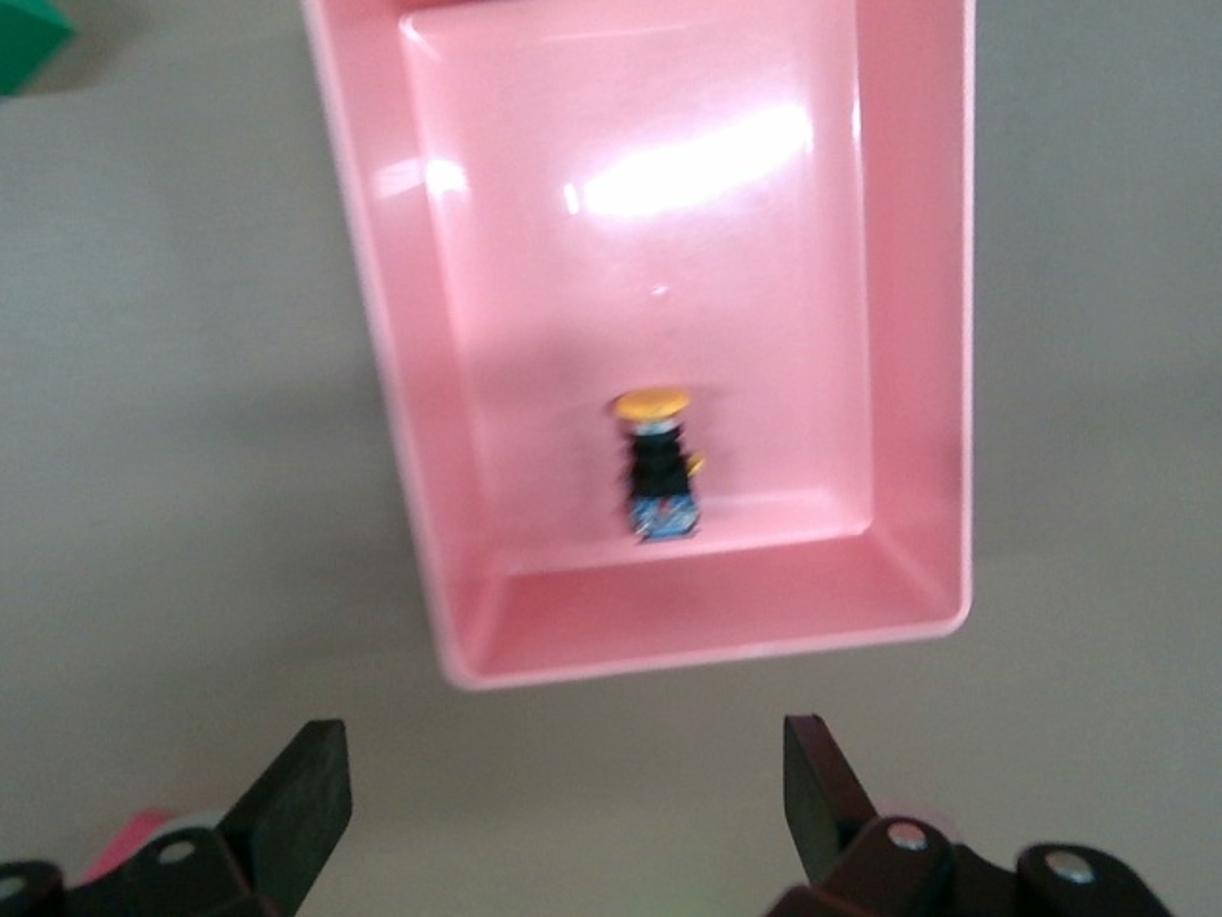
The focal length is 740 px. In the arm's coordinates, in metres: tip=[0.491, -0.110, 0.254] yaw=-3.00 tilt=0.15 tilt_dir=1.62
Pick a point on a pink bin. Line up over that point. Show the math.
Pink bin: pixel (608, 199)
Spot straight below the gripper: (598, 442)
Offset right in the picture ≈ 0.007 m
Offset up in the picture ≈ 0.130 m
Picture right, in the arm's axes = (cos(yaw), sin(yaw)) = (cos(-3.00), sin(-3.00)) = (-0.990, -0.141)
Picture up, in the arm's axes = (-sin(yaw), cos(yaw)) = (0.141, -0.990)
Move = offset right × picture right + offset up × picture up = 0.007 × (-0.990, -0.141) + 0.130 × (0.141, -0.990) = (0.011, -0.130) m
Target = tip + move = (0.491, -0.110) + (0.011, -0.130) = (0.502, -0.240) m
Length of the move = √(0.011² + (-0.130)²) = 0.130 m
Lined up before the move (within 0.02 m)? 0.130 ≥ 0.02, so no
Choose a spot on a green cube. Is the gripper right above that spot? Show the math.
Green cube: pixel (35, 42)
Spot straight below the gripper: (598, 442)
Offset right in the picture ≈ -0.260 m
Offset up in the picture ≈ 0.202 m
Picture right, in the arm's axes = (cos(yaw), sin(yaw)) = (cos(-3.00), sin(-3.00)) = (-0.990, -0.141)
Picture up, in the arm's axes = (-sin(yaw), cos(yaw)) = (0.141, -0.990)
Move = offset right × picture right + offset up × picture up = -0.260 × (-0.990, -0.141) + 0.202 × (0.141, -0.990) = (0.286, -0.163) m
Target = tip + move = (0.491, -0.110) + (0.286, -0.163) = (0.777, -0.273) m
Length of the move = √(0.286² + (-0.163)²) = 0.329 m
Lined up (within 0.02 m)? 0.329 ≥ 0.02, so no
